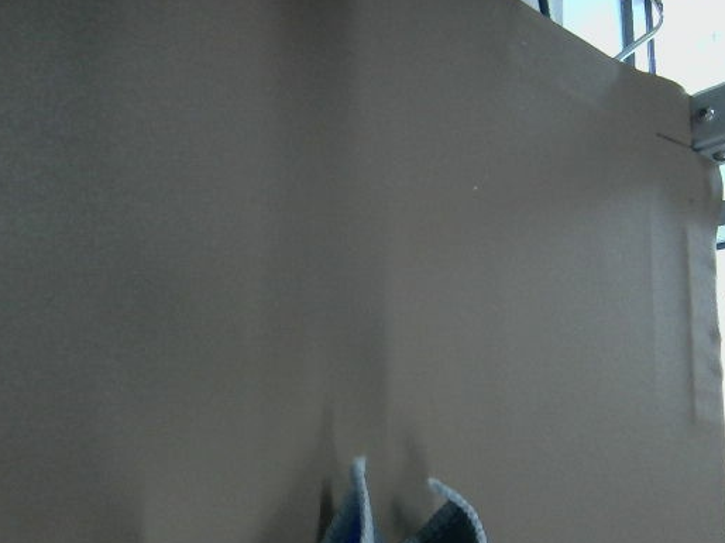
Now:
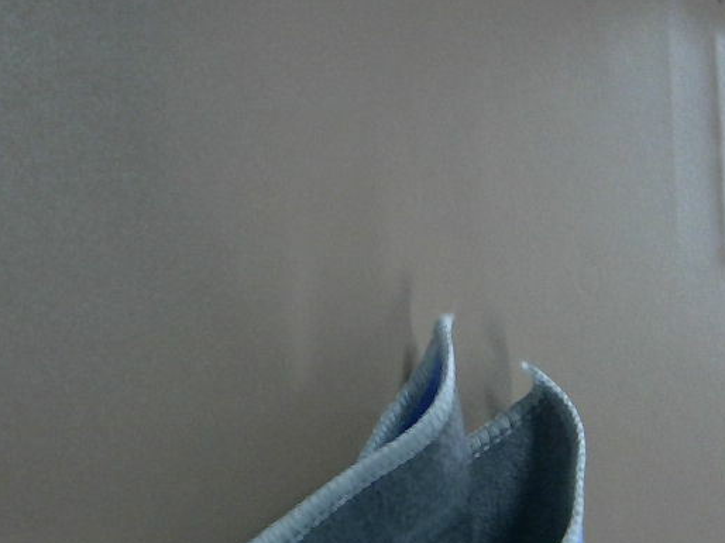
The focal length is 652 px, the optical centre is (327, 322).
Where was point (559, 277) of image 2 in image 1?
[563, 438]
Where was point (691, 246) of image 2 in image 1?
[667, 408]
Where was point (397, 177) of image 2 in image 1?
[442, 358]
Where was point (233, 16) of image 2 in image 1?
[328, 234]
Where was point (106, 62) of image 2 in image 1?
[236, 275]
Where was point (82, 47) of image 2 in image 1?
[220, 264]
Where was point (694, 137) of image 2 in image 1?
[670, 315]
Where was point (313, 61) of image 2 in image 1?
[384, 266]
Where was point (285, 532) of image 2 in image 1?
out of view
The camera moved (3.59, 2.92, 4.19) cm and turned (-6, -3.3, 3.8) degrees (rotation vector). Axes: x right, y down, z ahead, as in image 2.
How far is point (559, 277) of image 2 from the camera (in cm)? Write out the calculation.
Match in image 1: (563, 438)
Lens distortion: small
With the camera's turn undone = (563, 438) rotated by (6, 3.3, -3.8) degrees = (608, 353)
Disparity in y = 353 - 277 = 76 px
Pixels from centre = 353 - 322 = 31 px
Depth = (focal length * move down - pixels from centre * move ahead) / disparity = (652 * 2.92 - 31 * 4.19) / 76 = (1903.84 - 129.89) / 76 = 1773.95 / 76 = 23.3 cm
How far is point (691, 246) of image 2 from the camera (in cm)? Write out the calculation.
Match in image 1: (667, 408)
Lens distortion: small
With the camera's turn undone = (667, 408) rotated by (6, 3.3, -3.8) degrees = (717, 316)
Disparity in y = 316 - 246 = 70 px
Pixels from centre = 316 - 322 = -6 px
Depth = (focal length * move down - pixels from centre * move ahead) / disparity = (652 * 2.92 - (-6) * 4.19) / 70 = (1903.84 - (-25.14)) / 70 = 1928.98 / 70 = 27.6 cm
